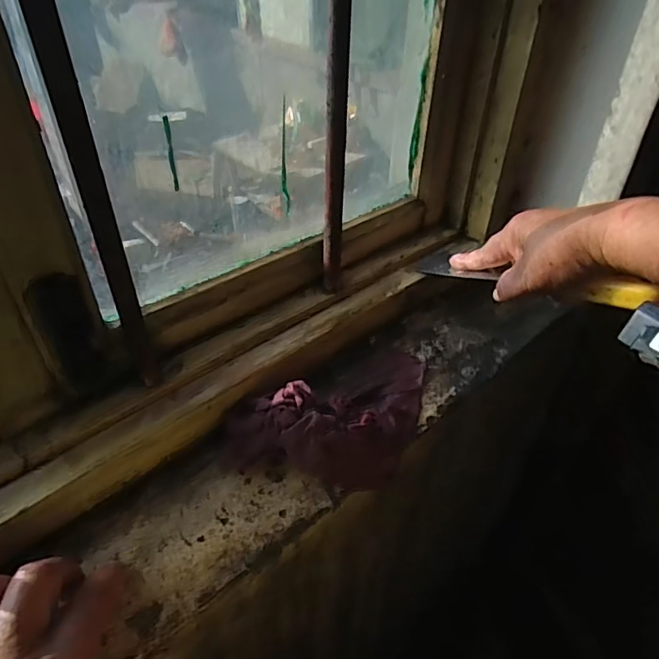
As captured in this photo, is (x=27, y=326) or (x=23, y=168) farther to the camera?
(x=27, y=326)

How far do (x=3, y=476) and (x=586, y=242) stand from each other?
1.307 feet

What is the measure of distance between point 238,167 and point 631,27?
309 mm

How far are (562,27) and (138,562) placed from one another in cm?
50.4

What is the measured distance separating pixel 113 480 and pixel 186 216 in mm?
183

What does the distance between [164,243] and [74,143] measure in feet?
0.36

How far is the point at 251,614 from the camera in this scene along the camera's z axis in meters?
0.35

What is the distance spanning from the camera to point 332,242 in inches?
16.64

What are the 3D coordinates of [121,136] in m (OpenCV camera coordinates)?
(-0.123, -0.114, 0.307)

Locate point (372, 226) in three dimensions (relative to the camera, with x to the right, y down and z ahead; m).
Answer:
(0.040, -0.097, 0.487)

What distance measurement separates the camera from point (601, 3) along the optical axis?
1.294 feet

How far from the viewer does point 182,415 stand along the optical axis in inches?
14.02

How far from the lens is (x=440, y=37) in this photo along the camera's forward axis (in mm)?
423

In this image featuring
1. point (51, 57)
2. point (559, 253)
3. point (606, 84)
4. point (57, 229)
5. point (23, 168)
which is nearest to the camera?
point (51, 57)

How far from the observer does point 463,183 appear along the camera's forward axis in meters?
0.52

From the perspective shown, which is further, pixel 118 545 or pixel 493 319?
pixel 493 319

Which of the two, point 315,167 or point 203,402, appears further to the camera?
point 315,167

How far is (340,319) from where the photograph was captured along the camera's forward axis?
1.431 feet

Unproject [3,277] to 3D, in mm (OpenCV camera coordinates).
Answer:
(-177, -28, 281)

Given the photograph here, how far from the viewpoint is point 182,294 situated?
383 mm

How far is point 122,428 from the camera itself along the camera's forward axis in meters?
0.34

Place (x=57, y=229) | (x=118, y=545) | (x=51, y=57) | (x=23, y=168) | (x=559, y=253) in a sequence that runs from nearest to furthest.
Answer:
(x=51, y=57), (x=23, y=168), (x=57, y=229), (x=118, y=545), (x=559, y=253)

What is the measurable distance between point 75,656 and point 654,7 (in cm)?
53.5
